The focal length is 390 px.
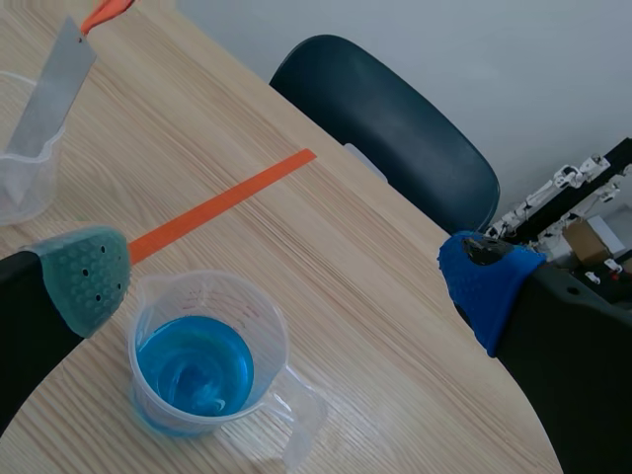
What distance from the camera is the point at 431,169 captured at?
1.995 feet

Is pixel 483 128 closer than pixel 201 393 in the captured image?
No

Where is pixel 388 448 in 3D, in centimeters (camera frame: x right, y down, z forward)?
(5.6, 18.0, 32.3)

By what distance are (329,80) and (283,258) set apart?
385 mm

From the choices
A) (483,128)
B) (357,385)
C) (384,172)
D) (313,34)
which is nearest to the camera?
(357,385)

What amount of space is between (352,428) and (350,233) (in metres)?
0.218

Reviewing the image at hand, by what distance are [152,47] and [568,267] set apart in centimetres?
200.4

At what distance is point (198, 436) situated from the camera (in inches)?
10.56

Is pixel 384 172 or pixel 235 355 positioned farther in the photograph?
pixel 384 172

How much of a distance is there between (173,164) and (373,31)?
98.5cm

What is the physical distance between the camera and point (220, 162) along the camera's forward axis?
44.3 centimetres

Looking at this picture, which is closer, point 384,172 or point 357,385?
point 357,385

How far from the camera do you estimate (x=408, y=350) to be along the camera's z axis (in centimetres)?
39.6

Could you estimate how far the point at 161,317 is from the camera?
25.8 centimetres

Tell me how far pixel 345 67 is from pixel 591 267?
1691 mm

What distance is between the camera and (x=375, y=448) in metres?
0.318

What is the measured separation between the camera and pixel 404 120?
627mm

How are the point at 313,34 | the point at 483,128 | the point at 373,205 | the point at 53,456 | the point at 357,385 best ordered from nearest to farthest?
the point at 53,456 < the point at 357,385 < the point at 373,205 < the point at 313,34 < the point at 483,128

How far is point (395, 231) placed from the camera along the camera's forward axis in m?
0.505

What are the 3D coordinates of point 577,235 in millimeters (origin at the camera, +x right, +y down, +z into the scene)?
(1215, 2, 1822)

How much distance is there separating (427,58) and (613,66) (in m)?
0.613

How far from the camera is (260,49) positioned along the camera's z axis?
1186 mm

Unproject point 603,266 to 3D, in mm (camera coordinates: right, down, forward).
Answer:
(1200, 133, 1626)
